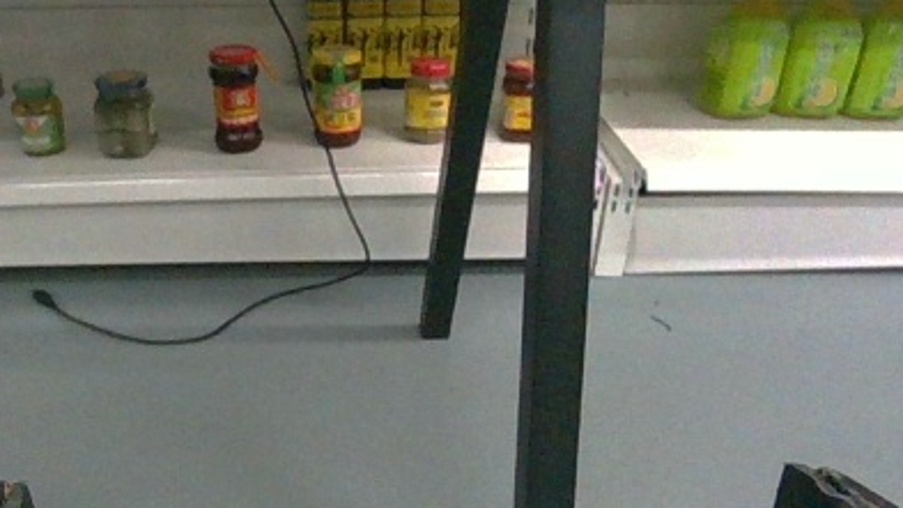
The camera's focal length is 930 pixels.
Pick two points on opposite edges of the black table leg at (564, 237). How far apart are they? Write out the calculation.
True span ≈ 3.9 cm
Opposite edges: (530, 235), (590, 239)
Span in pixels = √((590 - 530)² + (239 - 235)²) = 60 px
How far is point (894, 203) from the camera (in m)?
1.241
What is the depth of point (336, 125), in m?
1.250
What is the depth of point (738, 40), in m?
1.299
